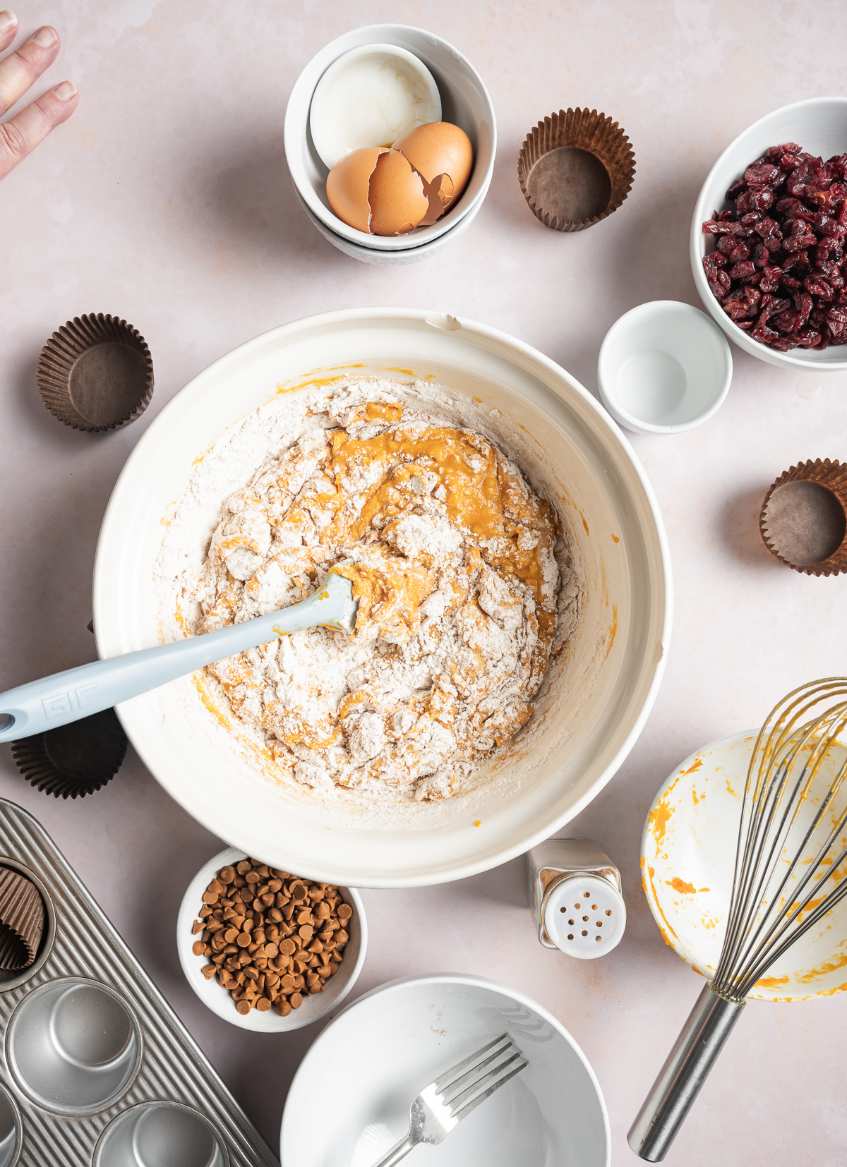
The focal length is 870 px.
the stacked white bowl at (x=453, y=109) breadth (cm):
11.0
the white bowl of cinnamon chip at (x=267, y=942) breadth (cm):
10.1
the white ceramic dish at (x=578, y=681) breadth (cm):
27.0
